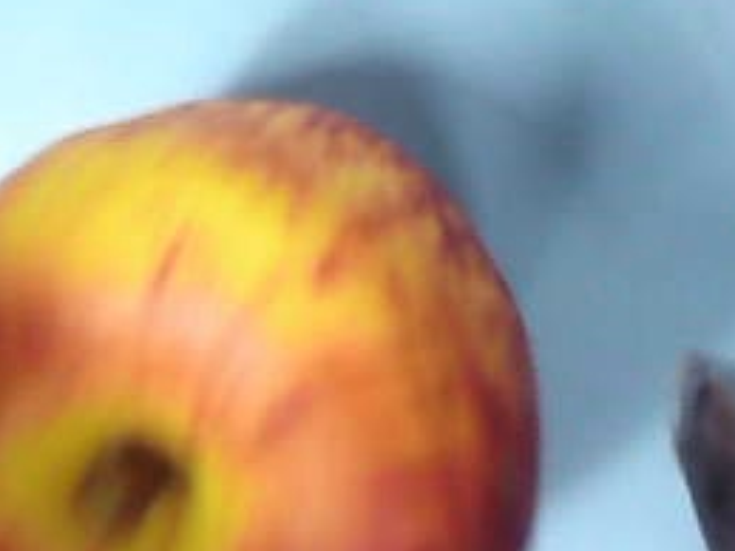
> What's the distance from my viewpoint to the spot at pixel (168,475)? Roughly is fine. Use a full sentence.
The distance from the camera to the spot at pixel (168,475) is 4 inches.
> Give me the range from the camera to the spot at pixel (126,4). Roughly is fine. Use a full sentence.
The camera sees the spot at pixel (126,4) at a depth of 7 inches.
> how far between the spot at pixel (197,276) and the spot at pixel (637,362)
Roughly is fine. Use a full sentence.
The spot at pixel (637,362) lies at a distance from the spot at pixel (197,276) of about 3 inches.
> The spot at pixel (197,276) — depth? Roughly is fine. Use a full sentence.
From where the picture was taken, the spot at pixel (197,276) is about 4 inches away.
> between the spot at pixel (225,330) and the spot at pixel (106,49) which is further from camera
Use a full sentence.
Of the spot at pixel (225,330) and the spot at pixel (106,49), the one farther from the camera is the spot at pixel (106,49).
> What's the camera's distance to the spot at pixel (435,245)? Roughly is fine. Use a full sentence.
The spot at pixel (435,245) appears at a camera distance of 4 inches.
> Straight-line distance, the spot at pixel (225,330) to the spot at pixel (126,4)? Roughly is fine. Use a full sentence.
The direct distance between the spot at pixel (225,330) and the spot at pixel (126,4) works out to 3 inches.
